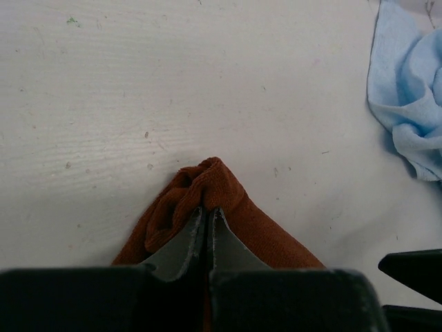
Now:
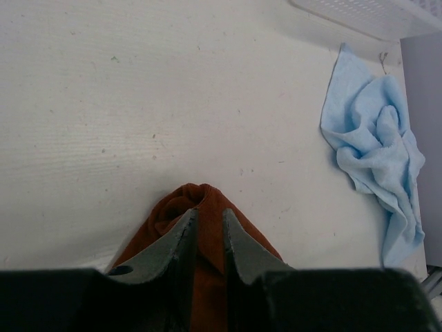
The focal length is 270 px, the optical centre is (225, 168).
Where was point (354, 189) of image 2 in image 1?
[415, 177]
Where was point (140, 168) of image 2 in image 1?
[130, 185]
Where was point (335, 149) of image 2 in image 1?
[389, 128]
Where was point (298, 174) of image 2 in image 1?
[348, 166]
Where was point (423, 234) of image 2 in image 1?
out of view
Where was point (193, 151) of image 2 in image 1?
[206, 151]
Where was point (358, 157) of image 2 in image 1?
[422, 135]
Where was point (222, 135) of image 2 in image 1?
[244, 123]
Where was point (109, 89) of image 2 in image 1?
[69, 69]
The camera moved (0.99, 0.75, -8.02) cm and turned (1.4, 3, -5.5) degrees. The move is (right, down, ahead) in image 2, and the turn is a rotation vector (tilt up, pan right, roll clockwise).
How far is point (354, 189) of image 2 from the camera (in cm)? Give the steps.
Same point in image 1: (415, 177)
Lens distortion: small
Without the rotation = (415, 177) rotated by (-1.4, -3, 5.5) degrees = (393, 200)
Shift in x = 393 - 354 = 39 px
Pixels from centre = 393 - 225 = 168 px
Depth = (focal length * move right - pixels from centre * move ahead) / shift = (270 * 0.99 - 168 * (-8.02)) / 39 = (267.3 - (-1347.36)) / 39 = 1614.66 / 39 = 41.4 cm
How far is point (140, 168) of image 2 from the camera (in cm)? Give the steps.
Same point in image 1: (130, 185)
Lens distortion: small
Without the rotation = (130, 185) rotated by (-1.4, -3, 5.5) degrees = (112, 182)
Shift in x = 112 - 140 = -28 px
Pixels from centre = 112 - 225 = -113 px
Depth = (focal length * move right - pixels from centre * move ahead) / shift = (270 * 0.99 - (-113) * (-8.02)) / (-28) = (267.3 - 906.26) / (-28) = -638.96 / (-28) = 22.8 cm
